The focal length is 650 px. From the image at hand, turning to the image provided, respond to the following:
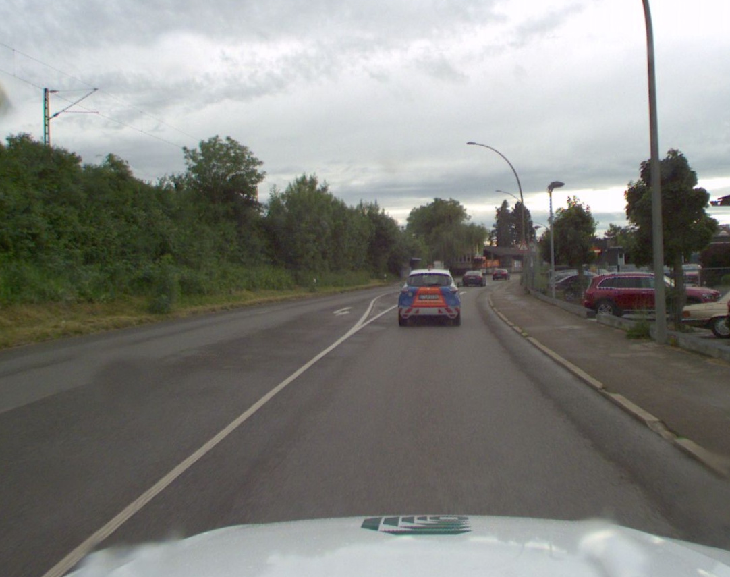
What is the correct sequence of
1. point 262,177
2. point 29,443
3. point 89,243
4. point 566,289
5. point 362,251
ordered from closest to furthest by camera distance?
1. point 29,443
2. point 89,243
3. point 566,289
4. point 262,177
5. point 362,251

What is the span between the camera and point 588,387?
819cm

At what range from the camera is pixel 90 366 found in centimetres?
1070

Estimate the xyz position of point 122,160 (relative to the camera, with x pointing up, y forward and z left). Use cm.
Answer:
(530, 2799, 1007)

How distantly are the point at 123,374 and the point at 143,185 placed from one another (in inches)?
898

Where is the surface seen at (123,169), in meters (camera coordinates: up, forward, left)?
(4.99, 28.11, 10.05)

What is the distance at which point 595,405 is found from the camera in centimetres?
717

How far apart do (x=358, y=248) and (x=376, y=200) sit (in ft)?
41.7

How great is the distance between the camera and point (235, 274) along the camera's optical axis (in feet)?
112

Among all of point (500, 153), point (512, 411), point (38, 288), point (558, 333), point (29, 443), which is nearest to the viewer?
point (29, 443)

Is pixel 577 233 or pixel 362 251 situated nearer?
pixel 577 233

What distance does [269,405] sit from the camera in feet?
24.0

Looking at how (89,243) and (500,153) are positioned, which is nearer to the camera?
(89,243)

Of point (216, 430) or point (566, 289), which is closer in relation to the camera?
point (216, 430)

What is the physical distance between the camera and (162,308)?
21668mm

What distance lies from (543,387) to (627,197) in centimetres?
1289

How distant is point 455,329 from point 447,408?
9614mm

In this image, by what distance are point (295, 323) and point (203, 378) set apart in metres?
9.20

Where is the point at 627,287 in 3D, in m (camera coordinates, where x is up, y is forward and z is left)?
(0.04, 22.49, -9.31)

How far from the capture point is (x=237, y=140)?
37.9 m

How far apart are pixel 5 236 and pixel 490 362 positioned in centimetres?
1434

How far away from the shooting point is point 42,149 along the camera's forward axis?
2297cm

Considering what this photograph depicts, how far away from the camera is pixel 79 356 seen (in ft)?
38.5
